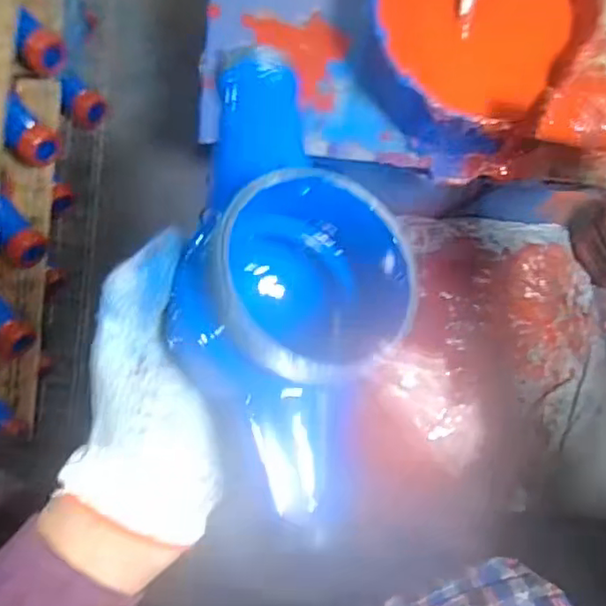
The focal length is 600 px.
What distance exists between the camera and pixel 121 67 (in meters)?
0.83

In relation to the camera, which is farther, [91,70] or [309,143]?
[91,70]

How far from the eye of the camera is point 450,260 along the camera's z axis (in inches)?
28.27

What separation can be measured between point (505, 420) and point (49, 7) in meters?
0.68

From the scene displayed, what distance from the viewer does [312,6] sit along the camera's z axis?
53.2 cm

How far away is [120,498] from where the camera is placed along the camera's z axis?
10.31 inches

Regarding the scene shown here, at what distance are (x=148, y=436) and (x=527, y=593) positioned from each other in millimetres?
308

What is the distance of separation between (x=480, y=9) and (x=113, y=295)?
0.39m

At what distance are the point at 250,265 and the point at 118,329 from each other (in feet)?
0.23

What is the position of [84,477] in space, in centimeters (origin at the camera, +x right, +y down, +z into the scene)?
(-9.3, 7.8, 26.7)

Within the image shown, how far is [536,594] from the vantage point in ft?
1.31

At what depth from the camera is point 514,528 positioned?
645 mm

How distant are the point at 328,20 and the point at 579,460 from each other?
1.764 ft

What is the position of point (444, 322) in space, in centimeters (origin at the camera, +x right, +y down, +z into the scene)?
(17.6, 2.6, 71.3)

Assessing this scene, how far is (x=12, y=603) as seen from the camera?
258mm

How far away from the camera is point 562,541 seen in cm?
63.6

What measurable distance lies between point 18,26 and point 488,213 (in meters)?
0.52

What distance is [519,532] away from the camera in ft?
2.11

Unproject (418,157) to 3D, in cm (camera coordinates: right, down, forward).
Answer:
(10.3, -12.2, 52.0)
